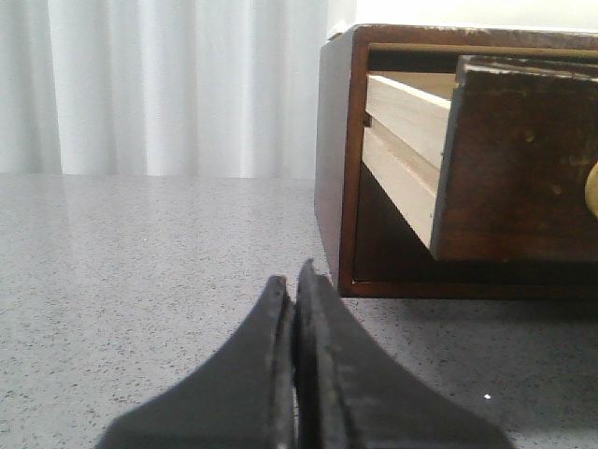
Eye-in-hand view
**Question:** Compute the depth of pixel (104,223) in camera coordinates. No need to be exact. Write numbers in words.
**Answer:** Fifty-four centimetres

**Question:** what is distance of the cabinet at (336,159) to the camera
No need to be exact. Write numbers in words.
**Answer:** Thirty-nine centimetres

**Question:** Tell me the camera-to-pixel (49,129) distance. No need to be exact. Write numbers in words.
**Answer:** Seventy-six centimetres

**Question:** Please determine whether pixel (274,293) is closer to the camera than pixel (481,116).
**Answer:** Yes

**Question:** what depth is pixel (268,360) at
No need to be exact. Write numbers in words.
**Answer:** Seven centimetres

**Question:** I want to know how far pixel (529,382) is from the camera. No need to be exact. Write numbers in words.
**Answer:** Twenty-eight centimetres

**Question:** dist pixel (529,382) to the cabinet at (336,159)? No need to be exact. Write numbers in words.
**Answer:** Twenty-one centimetres

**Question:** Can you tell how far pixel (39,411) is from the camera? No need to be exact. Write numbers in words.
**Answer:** Twenty-four centimetres

